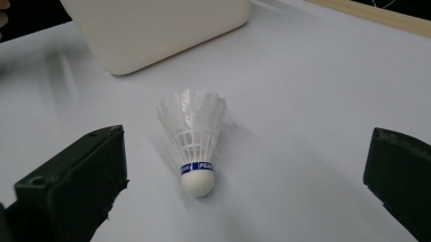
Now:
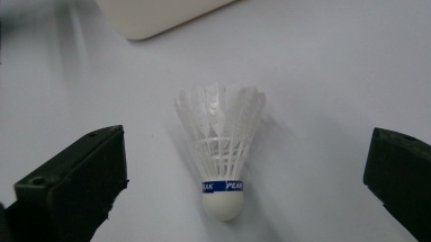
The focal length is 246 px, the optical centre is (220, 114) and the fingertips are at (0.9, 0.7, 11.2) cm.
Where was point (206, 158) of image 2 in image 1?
[183, 147]
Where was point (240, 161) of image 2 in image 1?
[209, 148]
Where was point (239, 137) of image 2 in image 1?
[207, 130]
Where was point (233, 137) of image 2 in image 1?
[202, 129]
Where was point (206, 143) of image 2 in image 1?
[182, 135]
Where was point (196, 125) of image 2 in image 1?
[174, 123]
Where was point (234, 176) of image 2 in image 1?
[205, 159]
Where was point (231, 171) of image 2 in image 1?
[202, 155]
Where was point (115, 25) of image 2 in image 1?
[102, 62]
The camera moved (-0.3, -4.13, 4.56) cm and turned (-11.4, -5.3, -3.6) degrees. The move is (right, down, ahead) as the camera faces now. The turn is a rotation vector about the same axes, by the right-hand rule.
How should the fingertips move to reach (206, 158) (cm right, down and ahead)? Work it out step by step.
Same point in image 1: (183, 147)
Lens distortion: small
Corrected for the turn = (183, 147) rotated by (11.4, 5.3, 3.6) degrees = (206, 96)
Disparity in y = 96 - 158 = -62 px
Pixels from centre = 96 - 114 = -18 px
Depth = (focal length · move down - pixels from centre · move ahead) / disparity = (246 · (-4.13) - (-18) · 4.56) / (-62) = (-1015.98 - (-82.08)) / (-62) = -933.9 / (-62) = 15.1 cm
Right of the camera = (x - centre x) · depth / focal length = (206 - 220) · 15.1 / 246 = -0.9 cm
Down from the camera = (y - centre y) · depth / focal length = (158 - 114) · 15.1 / 246 = 2.7 cm
From the fingertips = (right, down, depth) - fingertips = (-0.9, 2.7, 15.1) - (0.9, 0.7, 11.2) = (-1.8, 2.0, 3.9) cm
Between the fingers? no
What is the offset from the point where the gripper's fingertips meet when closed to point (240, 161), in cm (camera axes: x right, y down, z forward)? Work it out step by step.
Same point in image 1: (209, 148)
Lens distortion: small
Corrected for the turn = (209, 148) rotated by (11.4, 5.3, 3.6) degrees = (231, 99)
Disparity in y = 99 - 161 = -62 px
Pixels from centre = 99 - 114 = -15 px
Depth = (focal length · move down - pixels from centre · move ahead) / disparity = (246 · (-4.13) - (-15) · 4.56) / (-62) = (-1015.98 - (-68.4)) / (-62) = -947.58 / (-62) = 15.3 cm
Right of the camera = (x - centre x) · depth / focal length = (240 - 220) · 15.3 / 246 = 1.2 cm
Down from the camera = (y - centre y) · depth / focal length = (161 - 114) · 15.3 / 246 = 2.9 cm
From the fingertips = (right, down, depth) - fingertips = (1.2, 2.9, 15.3) - (0.9, 0.7, 11.2) = (0.3, 2.2, 4.1) cm
Between the fingers? no
